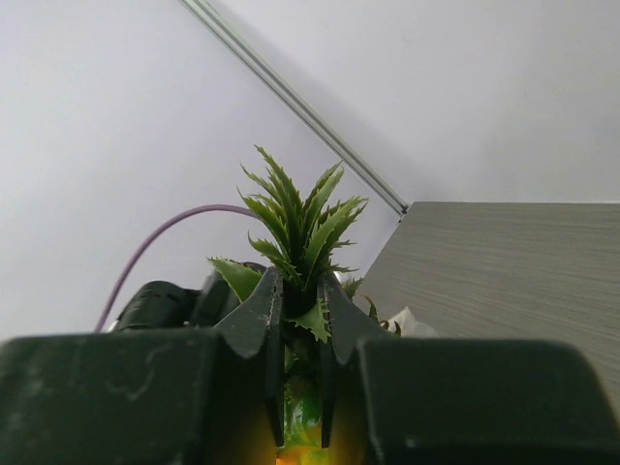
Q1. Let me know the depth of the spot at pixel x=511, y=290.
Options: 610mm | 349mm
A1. 610mm

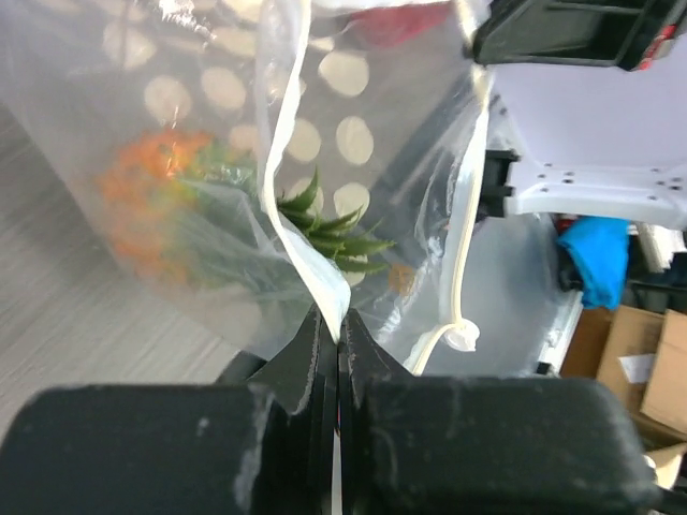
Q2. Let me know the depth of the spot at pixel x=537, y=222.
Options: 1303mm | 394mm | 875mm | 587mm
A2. 875mm

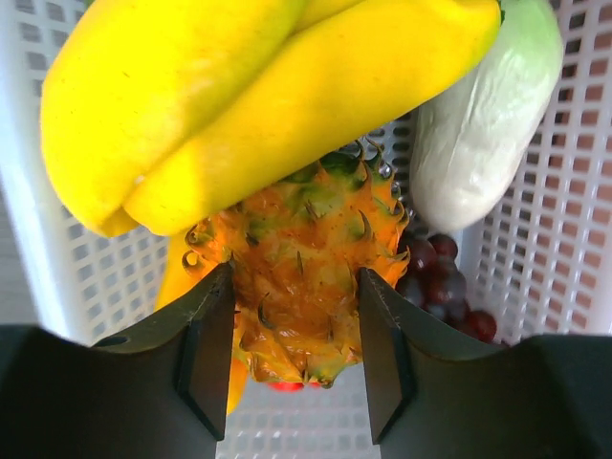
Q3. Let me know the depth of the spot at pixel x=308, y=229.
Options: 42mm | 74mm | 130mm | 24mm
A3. 130mm

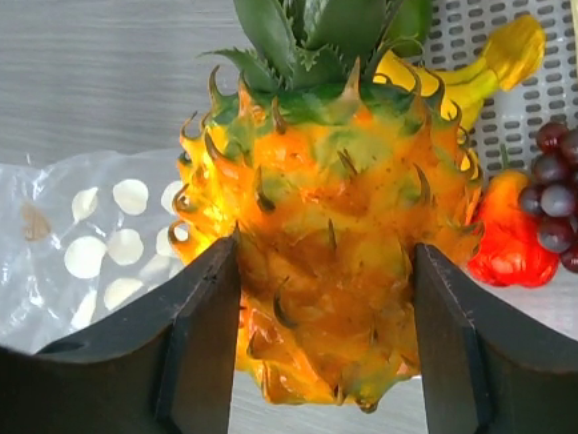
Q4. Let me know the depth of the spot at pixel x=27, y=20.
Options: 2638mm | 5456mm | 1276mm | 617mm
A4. 617mm

